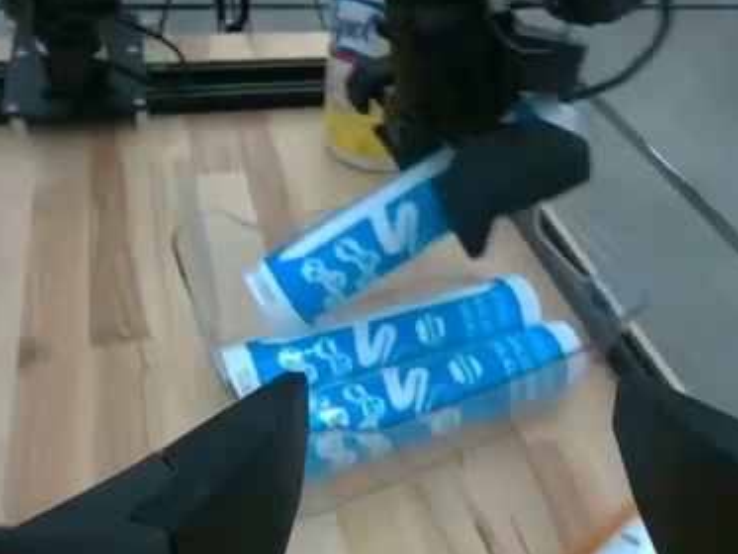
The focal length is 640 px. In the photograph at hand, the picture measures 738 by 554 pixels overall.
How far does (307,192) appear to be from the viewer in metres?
0.581

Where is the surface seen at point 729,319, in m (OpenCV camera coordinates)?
(1.041, 0.123, 1.801)

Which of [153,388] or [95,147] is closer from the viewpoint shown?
[153,388]

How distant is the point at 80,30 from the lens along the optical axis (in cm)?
58.6

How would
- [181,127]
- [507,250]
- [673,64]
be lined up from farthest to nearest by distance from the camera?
[673,64] > [181,127] > [507,250]

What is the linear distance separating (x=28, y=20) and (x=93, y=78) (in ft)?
0.222

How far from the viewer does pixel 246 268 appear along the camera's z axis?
50.4 centimetres

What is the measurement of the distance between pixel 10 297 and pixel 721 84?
3238 mm

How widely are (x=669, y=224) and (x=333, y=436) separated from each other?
6.717 ft

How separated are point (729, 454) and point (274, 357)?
0.323 m

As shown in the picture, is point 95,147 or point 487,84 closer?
point 487,84

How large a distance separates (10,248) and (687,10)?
12.961 feet

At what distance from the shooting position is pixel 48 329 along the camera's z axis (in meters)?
0.443

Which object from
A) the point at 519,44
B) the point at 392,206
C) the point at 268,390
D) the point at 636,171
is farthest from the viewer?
the point at 636,171

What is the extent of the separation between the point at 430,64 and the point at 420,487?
0.241 metres

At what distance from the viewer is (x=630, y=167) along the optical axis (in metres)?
2.326

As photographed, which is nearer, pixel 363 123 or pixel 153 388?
pixel 153 388

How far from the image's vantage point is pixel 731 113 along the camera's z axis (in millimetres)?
2720

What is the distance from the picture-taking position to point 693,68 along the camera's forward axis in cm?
301.0

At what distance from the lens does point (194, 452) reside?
7.6 centimetres

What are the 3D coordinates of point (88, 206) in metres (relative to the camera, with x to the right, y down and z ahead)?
(-0.228, -0.057, 0.537)

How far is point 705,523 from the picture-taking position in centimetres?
7.7

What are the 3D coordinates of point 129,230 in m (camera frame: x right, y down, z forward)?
(-0.189, -0.037, 0.520)
